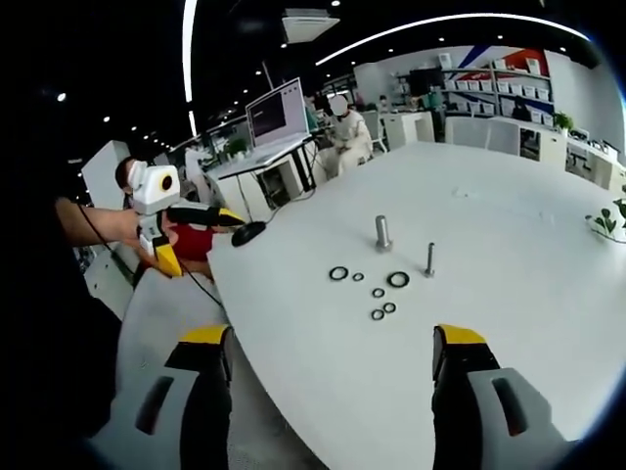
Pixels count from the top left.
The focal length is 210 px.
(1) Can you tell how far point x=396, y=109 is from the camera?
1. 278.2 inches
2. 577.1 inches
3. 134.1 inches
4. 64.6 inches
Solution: 3
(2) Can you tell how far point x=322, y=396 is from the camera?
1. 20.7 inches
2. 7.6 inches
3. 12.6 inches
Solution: 2
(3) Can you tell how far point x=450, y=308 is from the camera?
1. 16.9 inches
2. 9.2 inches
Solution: 2
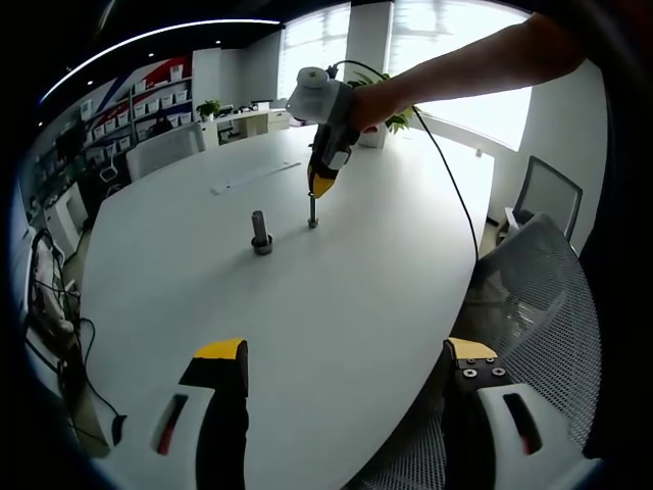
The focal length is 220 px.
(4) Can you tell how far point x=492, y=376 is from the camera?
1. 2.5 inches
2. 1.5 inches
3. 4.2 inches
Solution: 1
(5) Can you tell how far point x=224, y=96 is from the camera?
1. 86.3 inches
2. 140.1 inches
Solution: 2
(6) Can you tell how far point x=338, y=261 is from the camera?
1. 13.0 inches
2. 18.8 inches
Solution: 1
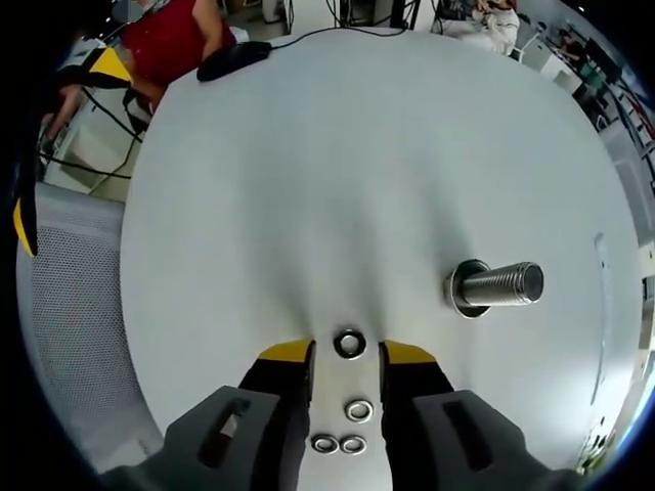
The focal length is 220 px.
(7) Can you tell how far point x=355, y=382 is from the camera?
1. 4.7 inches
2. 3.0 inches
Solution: 1
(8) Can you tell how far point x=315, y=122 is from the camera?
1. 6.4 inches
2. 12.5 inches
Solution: 1
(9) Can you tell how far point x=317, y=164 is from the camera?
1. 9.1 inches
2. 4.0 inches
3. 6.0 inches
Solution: 3
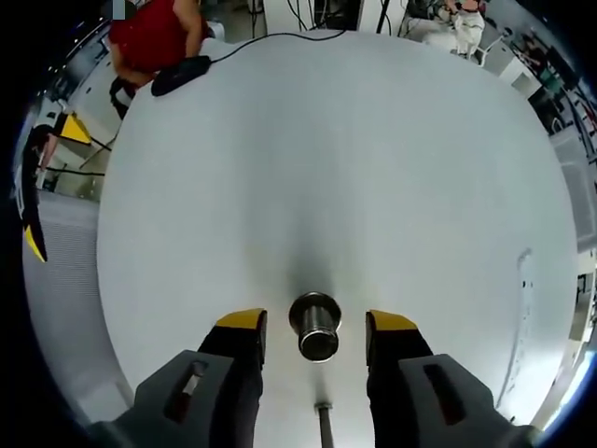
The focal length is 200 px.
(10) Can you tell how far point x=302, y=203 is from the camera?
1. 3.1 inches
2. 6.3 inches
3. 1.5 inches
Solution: 2
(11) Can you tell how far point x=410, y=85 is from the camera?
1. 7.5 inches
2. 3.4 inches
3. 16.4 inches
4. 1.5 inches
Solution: 1
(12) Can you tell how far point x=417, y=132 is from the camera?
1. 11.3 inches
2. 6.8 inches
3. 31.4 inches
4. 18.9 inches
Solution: 2
